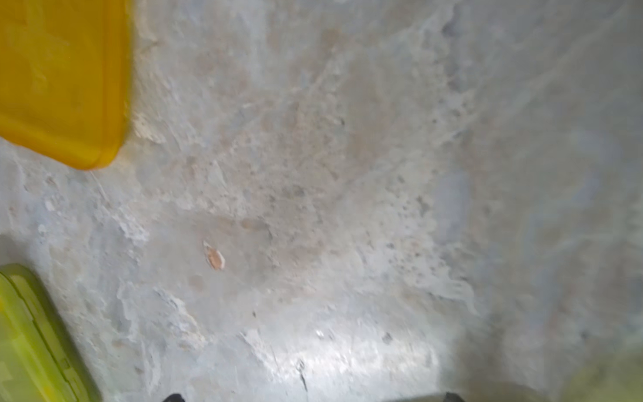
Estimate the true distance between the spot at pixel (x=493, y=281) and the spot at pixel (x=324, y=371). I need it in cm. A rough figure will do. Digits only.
7

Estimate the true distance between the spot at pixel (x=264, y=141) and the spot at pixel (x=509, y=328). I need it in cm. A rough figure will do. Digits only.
10

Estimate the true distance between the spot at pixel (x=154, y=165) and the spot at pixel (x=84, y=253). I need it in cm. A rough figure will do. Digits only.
7

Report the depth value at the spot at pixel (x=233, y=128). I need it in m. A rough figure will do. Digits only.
0.11

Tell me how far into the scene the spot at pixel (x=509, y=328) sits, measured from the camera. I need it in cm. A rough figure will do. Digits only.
9

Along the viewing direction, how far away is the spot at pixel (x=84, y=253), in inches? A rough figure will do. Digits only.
6

